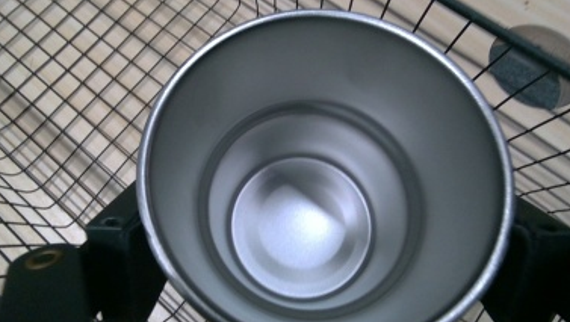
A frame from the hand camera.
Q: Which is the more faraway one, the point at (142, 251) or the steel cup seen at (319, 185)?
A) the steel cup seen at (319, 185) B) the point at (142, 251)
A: A)
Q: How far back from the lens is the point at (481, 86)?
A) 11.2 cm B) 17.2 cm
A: B)
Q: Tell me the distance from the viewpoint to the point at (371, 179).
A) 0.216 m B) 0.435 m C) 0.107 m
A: C)
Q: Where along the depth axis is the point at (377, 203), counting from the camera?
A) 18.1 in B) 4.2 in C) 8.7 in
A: B)
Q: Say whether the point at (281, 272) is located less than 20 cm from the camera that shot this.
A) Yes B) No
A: A)
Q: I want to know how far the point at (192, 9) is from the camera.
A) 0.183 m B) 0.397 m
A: A)
